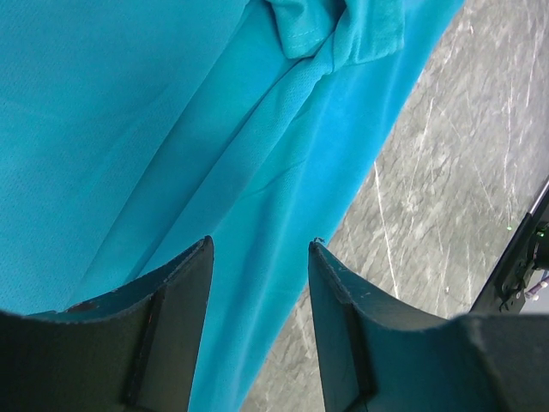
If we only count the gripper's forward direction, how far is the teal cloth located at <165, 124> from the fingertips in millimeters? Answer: 55
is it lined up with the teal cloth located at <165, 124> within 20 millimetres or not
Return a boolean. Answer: False
